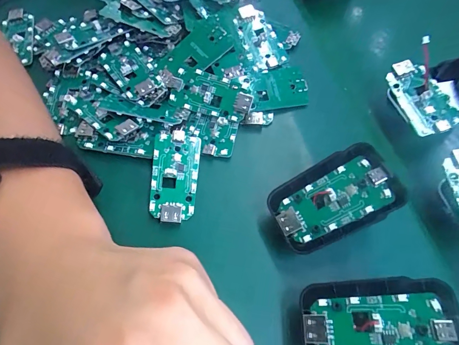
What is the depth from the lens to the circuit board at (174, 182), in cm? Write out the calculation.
Opposite edges: (180, 129), (170, 223)
Actual span parallel to the image plane ≈ 6.4 cm
Apparent span = √((180 − 170)² + (223 − 129)²) = 95 px
Focal length ≈ 310 px
Distance = focal length × actual span / apparent span = 310 × 6.4 / 95 = 20.9 cm
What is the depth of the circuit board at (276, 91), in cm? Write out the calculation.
Opposite edges: (253, 88), (308, 88)
Actual span parallel to the image plane ≈ 4.4 cm
Apparent span = 308 − 253 = 55 px
Distance = focal length × actual span / apparent span = 310 × 4.4 / 55 = 24.8 cm
